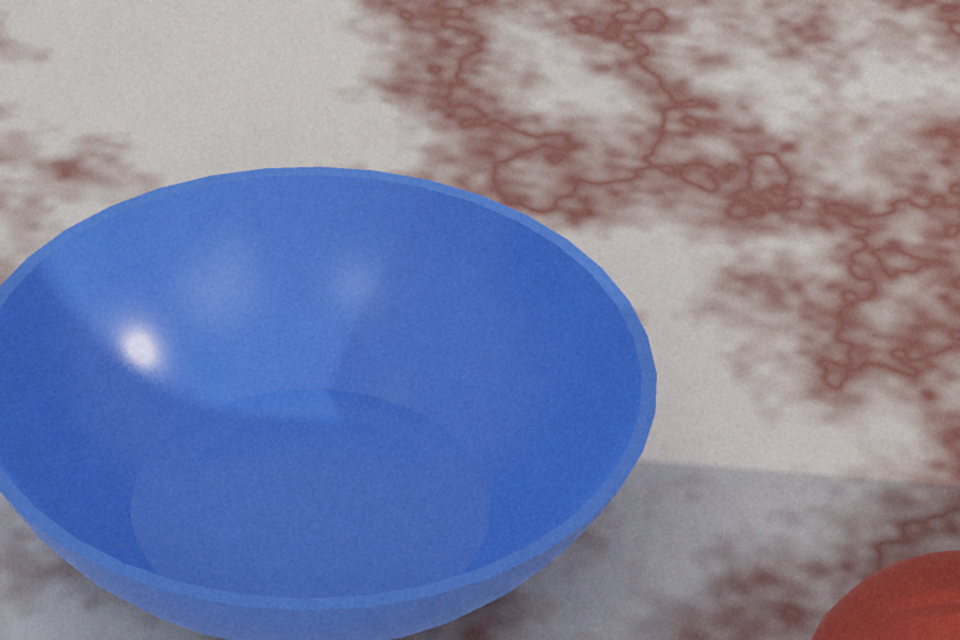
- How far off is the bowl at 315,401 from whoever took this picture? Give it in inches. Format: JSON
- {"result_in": 24.4}
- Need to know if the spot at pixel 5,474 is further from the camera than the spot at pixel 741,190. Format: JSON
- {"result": false}
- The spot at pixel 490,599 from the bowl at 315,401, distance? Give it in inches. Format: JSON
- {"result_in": 3.6}
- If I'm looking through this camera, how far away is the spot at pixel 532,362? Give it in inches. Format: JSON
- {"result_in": 24.0}
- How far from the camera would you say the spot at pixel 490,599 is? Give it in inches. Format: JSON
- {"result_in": 21.5}
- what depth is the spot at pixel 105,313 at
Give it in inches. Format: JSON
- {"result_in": 24.0}
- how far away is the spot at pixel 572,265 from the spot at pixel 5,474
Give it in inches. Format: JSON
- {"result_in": 5.0}
